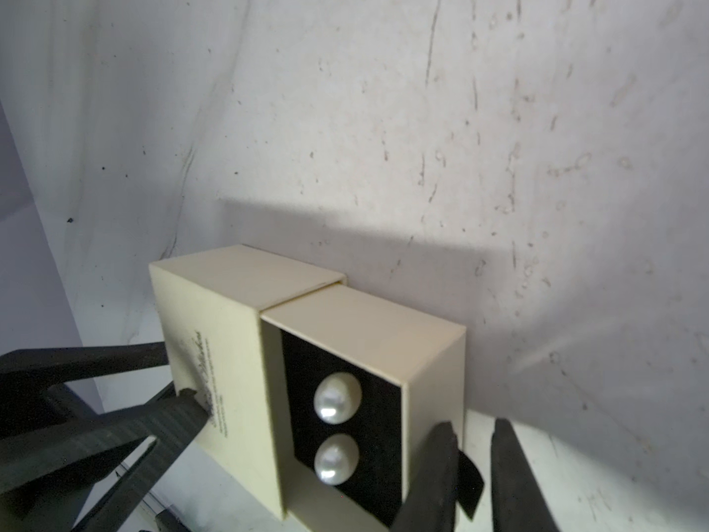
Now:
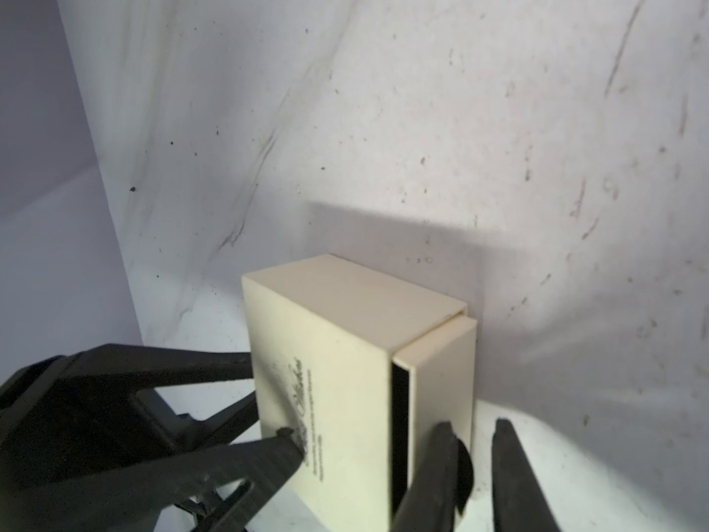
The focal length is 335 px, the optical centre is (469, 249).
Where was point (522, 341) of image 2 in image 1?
[403, 297]
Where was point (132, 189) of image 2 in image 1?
[70, 220]
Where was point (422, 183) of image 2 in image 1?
[313, 173]
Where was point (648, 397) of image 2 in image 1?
[491, 324]
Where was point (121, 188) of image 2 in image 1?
[58, 222]
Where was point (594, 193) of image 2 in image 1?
[431, 163]
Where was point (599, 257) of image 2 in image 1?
[442, 215]
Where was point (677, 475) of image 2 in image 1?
[519, 385]
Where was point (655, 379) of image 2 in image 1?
[493, 308]
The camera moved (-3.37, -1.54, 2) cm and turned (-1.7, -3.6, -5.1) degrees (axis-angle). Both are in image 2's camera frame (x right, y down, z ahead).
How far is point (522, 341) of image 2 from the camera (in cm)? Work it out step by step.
Match in image 1: (403, 297)
Lens distortion: small
Corrected for the turn = (403, 297) rotated by (1.7, 3.6, 5.1) degrees = (421, 281)
Parallax in x = 421 - 522 = -101 px
Pixels from centre = 421 - 469 = -48 px
Depth = (focal length × move right - pixels from centre × move ahead) / parallax = (335 × (-3.37) - (-48) × 2) / (-101) = (-1128.95 - (-96)) / (-101) = -1032.95 / (-101) = 10.2 cm
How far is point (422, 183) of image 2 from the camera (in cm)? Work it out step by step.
Match in image 1: (313, 173)
Lens distortion: small
Corrected for the turn = (313, 173) rotated by (1.7, 3.6, 5.1) degrees = (344, 152)
Parallax in x = 344 - 422 = -78 px
Pixels from centre = 344 - 469 = -125 px
Depth = (focal length × move right - pixels from centre × move ahead) / parallax = (335 × (-3.37) - (-125) × 2) / (-78) = (-1128.95 - (-250)) / (-78) = -878.95 / (-78) = 11.3 cm
